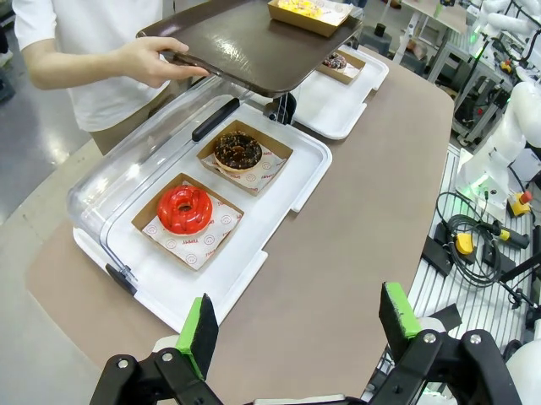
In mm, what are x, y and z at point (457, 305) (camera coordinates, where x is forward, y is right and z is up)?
(656, 483, -254)

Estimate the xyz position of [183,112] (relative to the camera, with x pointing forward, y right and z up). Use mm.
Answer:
(495, -149, 161)

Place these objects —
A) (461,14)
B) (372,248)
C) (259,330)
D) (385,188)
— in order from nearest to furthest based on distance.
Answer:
1. (259,330)
2. (372,248)
3. (385,188)
4. (461,14)

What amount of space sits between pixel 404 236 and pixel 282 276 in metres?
0.264

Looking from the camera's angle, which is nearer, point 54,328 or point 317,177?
point 317,177

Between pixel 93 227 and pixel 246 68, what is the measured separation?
31.9 cm

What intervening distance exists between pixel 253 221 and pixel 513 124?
803 mm

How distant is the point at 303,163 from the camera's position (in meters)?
0.613

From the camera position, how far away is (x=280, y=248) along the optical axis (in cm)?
52.0

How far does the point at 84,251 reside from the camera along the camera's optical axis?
1.447ft

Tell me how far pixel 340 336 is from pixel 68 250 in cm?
48.8

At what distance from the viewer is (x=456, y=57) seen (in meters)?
2.313

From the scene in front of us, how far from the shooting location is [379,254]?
54.2 centimetres

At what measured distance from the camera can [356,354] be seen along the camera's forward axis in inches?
17.34

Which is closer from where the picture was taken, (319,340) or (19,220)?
(319,340)

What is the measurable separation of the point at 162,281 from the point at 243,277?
130 millimetres

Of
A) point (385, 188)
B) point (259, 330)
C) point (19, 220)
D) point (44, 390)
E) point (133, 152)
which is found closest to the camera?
point (133, 152)

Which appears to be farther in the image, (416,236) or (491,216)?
(491,216)

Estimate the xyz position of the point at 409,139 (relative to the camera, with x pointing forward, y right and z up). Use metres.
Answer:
(0.726, 0.362, 0.173)

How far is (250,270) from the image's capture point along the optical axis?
46.3cm

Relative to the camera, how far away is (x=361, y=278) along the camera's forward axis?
513mm

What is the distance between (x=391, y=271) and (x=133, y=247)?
18.01 inches

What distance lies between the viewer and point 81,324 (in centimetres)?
39.9
